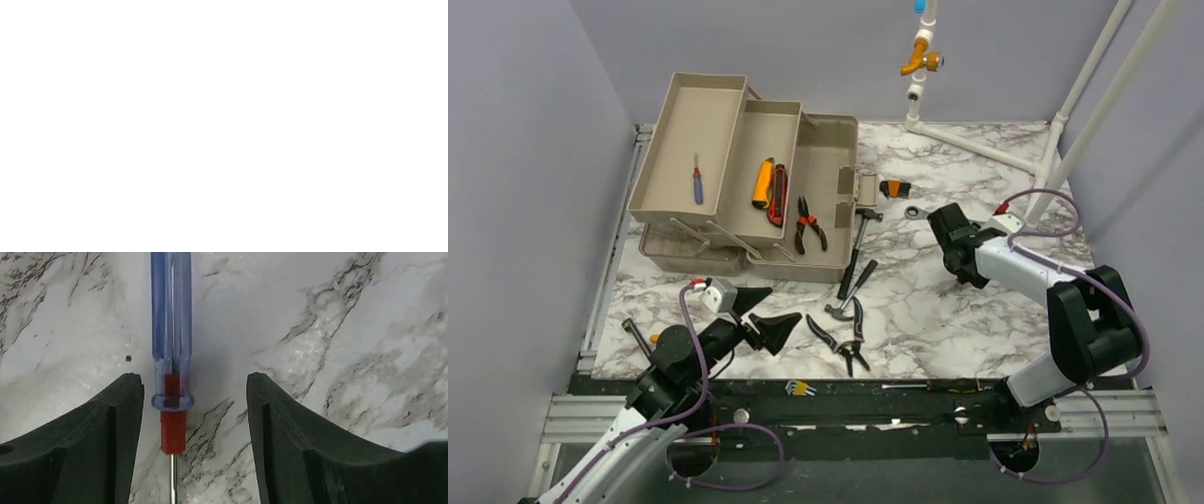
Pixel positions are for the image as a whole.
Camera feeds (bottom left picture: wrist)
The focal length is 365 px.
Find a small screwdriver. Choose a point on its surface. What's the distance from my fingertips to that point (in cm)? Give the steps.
Where the fingertips would meet: pixel (194, 383), depth: about 14.9 cm
Small screwdriver: pixel (168, 354), depth: about 17.2 cm
Ahead = object depth - fingertip depth = 17.2 - 14.9 = 2.3 cm
Right of the fingertips: about -1.3 cm
Down from the fingertips: about -1.1 cm
Total distance = sqrt(ahead^2 + right^2 + down^2) = sqrt(2.3^2 + (-1.3)^2 + (-1.1)^2) = 2.9 cm
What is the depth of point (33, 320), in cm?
17.9
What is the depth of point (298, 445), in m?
0.077
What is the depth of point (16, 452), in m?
0.072
